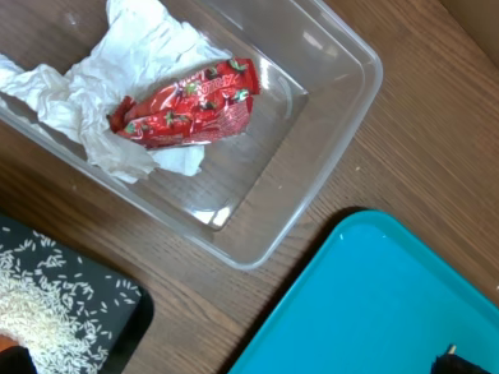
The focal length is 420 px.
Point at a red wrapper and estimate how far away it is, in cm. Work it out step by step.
Location: (197, 111)
Endpoints: (118, 135), (259, 88)
Apparent size = √((259 − 118)² + (135 − 88)²) = 149 px
Real size ≈ 11.5 cm
Distance = focal length × real size ÷ apparent size = 420 × 11.5 ÷ 149 = 32.4 cm
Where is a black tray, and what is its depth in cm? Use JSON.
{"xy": [125, 319], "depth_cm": 36.9}
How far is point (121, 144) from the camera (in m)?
0.294
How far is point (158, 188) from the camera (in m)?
0.365
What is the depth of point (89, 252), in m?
0.358
